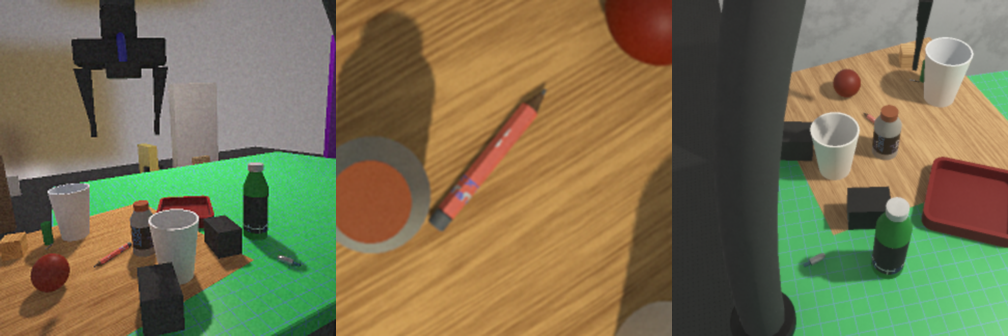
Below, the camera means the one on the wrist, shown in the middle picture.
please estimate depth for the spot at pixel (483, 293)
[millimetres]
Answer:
around 328 millimetres
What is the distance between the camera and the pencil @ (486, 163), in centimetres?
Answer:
around 31.6 centimetres
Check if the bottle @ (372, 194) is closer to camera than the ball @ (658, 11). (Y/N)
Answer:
Y
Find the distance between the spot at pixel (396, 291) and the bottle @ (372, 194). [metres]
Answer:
around 0.117 metres
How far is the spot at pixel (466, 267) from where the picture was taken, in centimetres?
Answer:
around 32.6 centimetres
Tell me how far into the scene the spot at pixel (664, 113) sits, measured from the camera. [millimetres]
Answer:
around 344 millimetres
